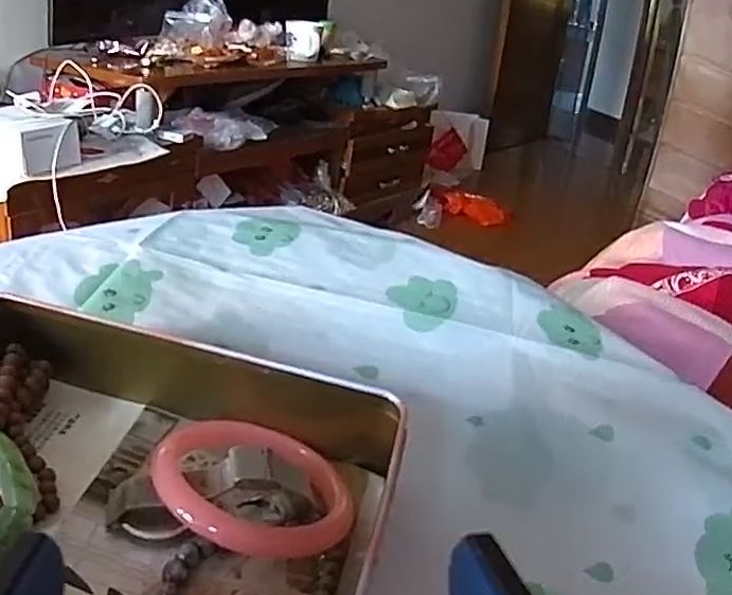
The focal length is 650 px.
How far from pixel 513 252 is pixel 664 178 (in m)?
1.195

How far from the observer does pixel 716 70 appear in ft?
8.198

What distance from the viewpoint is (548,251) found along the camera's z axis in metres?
2.342

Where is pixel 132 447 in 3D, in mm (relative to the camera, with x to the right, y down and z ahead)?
(-99, 63, 258)

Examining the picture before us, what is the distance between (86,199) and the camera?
113.5 centimetres

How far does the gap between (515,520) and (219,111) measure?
58.97 inches

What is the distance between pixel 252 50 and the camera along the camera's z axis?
4.586ft

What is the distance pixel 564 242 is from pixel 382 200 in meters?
0.821

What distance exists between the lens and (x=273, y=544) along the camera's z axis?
0.667ft

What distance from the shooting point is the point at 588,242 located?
8.320 ft

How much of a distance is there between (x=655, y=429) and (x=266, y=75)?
4.119 feet

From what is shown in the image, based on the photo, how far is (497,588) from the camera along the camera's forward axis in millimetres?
93

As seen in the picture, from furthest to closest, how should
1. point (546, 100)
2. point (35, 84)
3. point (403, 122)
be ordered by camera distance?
1. point (546, 100)
2. point (403, 122)
3. point (35, 84)

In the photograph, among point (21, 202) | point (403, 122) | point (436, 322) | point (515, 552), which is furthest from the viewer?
point (403, 122)

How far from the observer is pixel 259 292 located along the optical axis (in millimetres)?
385

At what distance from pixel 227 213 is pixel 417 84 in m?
1.566

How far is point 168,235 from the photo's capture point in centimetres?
42.0

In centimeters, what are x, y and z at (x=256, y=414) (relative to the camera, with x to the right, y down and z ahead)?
(-4.6, 5.0, 26.9)

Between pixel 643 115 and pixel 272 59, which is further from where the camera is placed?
pixel 643 115

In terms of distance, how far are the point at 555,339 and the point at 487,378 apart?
71mm

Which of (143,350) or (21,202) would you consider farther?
(21,202)

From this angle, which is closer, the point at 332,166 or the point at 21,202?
the point at 21,202

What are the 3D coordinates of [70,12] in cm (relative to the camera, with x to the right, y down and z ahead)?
(-64.0, -67.8, 127.6)
